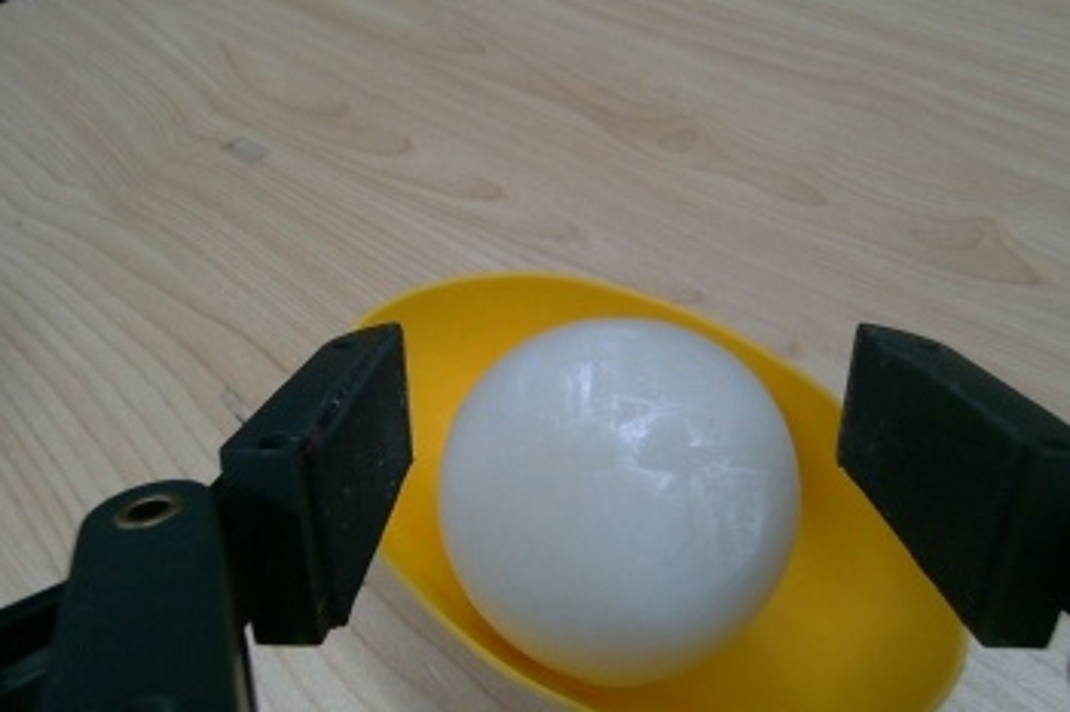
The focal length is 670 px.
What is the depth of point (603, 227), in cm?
22.9
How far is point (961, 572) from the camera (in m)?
0.075
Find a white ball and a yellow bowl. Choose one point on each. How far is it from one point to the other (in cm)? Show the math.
White ball: at (622, 496), depth: about 10.9 cm
Yellow bowl: at (848, 643), depth: about 11.6 cm
Gap across the image: about 4.9 cm
Depth gap = 11.6 - 10.9 = 0.7 cm
Total distance = sqrt(gap across the image^2 + depth gap^2) = sqrt(4.9^2 + 0.7^2) = 4.9 cm
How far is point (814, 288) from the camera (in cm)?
20.6
